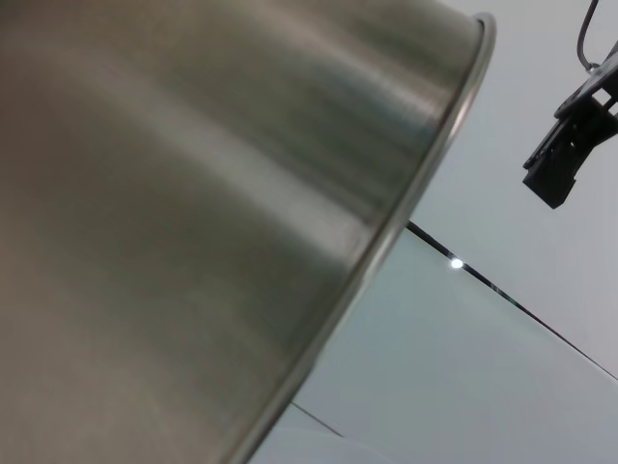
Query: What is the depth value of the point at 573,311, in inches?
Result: 35.5in
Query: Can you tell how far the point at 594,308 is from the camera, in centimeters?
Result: 88.9cm
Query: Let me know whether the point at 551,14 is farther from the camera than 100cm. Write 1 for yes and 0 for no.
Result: 0
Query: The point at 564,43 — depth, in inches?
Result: 27.5in
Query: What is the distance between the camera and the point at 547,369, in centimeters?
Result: 84.0cm
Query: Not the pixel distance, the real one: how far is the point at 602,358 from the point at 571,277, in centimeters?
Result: 15.8cm
